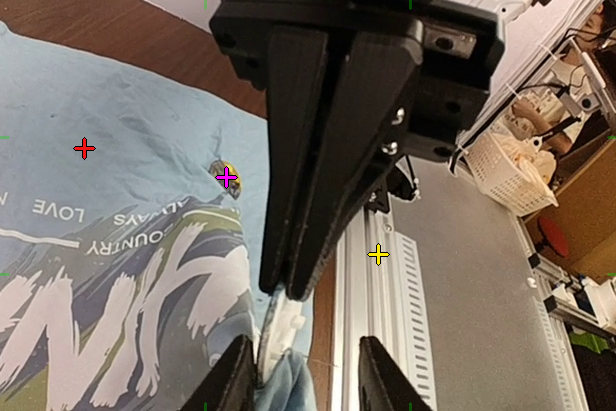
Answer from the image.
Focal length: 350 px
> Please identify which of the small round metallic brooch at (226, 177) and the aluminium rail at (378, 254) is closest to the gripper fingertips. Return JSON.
{"estimate": "small round metallic brooch"}
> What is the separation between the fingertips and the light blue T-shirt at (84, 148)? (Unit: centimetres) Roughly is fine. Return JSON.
{"estimate_cm": 29}
